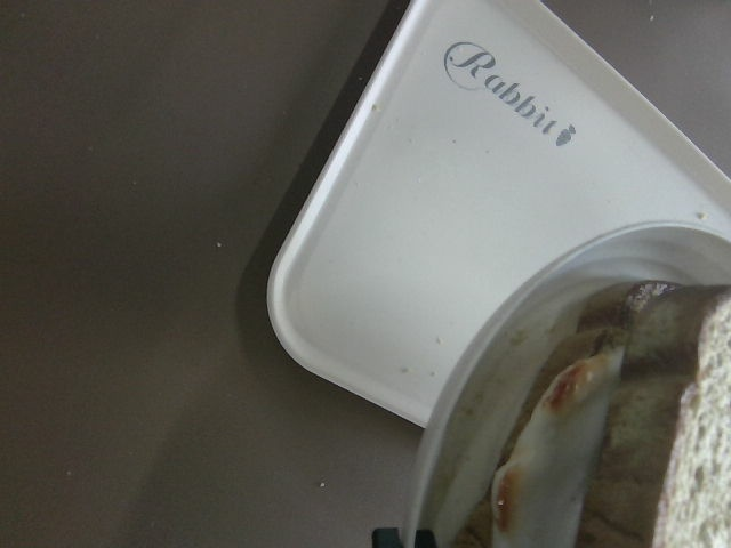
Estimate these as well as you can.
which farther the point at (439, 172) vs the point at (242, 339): the point at (439, 172)
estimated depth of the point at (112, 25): 20.5 cm
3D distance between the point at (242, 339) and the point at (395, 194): 9.6 cm
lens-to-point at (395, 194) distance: 24.7 cm
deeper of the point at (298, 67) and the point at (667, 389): the point at (298, 67)
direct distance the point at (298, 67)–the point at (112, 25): 7.5 cm
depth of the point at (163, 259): 20.7 cm
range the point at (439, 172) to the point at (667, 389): 15.4 cm
